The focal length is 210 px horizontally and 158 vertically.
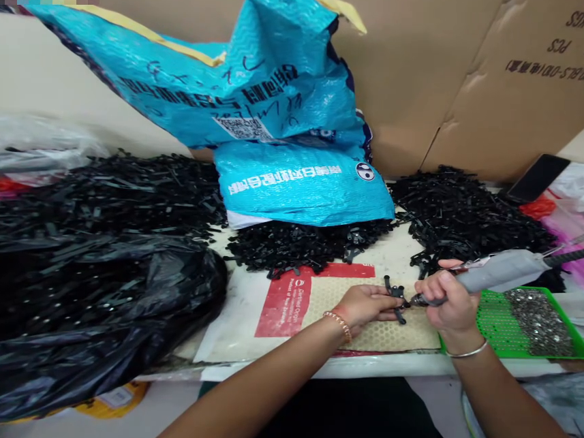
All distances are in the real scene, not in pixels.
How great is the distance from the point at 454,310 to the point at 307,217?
294mm

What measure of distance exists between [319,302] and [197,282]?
0.631 ft

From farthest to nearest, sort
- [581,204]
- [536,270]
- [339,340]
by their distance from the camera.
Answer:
[581,204] > [339,340] > [536,270]

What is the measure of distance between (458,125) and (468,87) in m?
0.09

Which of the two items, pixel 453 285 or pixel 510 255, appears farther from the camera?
pixel 453 285

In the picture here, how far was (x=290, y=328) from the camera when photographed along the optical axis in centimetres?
37.0

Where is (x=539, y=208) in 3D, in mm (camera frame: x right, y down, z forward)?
(660, -41, 412)

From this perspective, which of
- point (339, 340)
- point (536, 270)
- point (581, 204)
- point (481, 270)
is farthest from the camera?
point (581, 204)

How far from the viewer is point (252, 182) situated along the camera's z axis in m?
0.44

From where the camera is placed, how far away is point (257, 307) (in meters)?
0.41

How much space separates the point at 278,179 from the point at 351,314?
1.072 ft

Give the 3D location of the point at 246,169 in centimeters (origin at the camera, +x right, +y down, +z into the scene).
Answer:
(-7.8, -12.5, 45.3)

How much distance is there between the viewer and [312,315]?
1.208 ft

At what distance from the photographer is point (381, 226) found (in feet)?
1.44

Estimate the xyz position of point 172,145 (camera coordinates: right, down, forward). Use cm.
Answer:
(-30.1, -26.0, 70.2)

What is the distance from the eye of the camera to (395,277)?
401 millimetres

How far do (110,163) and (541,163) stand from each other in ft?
4.26

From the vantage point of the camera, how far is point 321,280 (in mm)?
409

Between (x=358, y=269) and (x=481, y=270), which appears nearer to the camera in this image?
(x=481, y=270)

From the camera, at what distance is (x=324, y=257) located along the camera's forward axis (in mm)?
444

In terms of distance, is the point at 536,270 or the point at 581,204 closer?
the point at 536,270

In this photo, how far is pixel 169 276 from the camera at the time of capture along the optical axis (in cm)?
34.8

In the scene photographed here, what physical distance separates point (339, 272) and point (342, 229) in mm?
121
